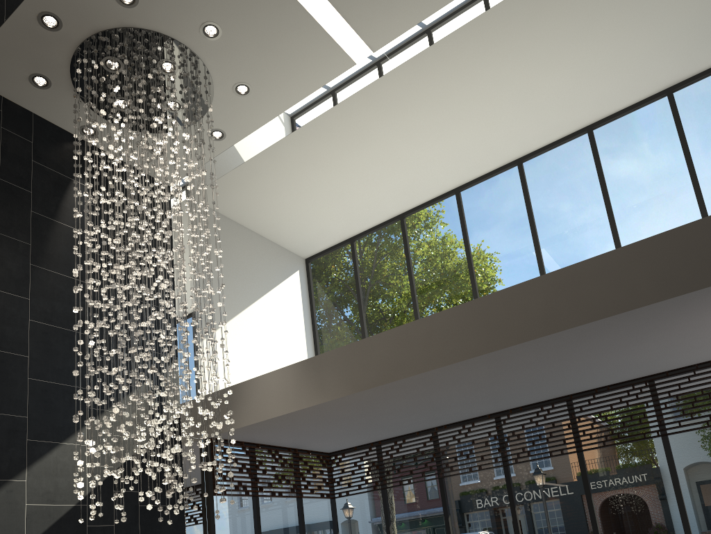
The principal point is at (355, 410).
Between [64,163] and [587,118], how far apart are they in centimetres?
583

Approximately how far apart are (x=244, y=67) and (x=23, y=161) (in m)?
2.31

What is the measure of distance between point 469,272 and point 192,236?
12.8 feet

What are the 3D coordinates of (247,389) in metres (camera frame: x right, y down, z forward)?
(-1.18, -0.24, 6.52)

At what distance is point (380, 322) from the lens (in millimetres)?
8478

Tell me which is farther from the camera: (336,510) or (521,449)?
(336,510)

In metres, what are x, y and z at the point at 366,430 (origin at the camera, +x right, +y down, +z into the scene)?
(0.13, 0.23, 7.37)

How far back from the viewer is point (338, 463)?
8.51 meters

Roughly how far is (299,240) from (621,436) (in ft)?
17.2

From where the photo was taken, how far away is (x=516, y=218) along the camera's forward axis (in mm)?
7508

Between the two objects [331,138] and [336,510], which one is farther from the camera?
[336,510]

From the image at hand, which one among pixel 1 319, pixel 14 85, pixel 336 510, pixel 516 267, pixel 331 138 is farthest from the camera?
pixel 336 510

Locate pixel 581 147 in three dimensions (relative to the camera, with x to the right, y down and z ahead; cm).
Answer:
(270, -314, 716)

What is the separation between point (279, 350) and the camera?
837cm

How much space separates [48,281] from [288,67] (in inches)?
122

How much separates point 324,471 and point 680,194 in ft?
17.8

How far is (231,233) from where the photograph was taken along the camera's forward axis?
26.5 ft

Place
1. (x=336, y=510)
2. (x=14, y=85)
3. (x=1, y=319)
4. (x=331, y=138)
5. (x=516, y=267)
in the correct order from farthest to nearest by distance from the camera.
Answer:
(x=336, y=510)
(x=516, y=267)
(x=331, y=138)
(x=14, y=85)
(x=1, y=319)

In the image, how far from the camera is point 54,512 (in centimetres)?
522

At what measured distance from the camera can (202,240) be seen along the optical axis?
5.95 metres

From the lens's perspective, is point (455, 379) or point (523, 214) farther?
point (523, 214)

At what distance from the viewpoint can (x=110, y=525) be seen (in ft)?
18.5

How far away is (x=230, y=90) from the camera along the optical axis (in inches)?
235
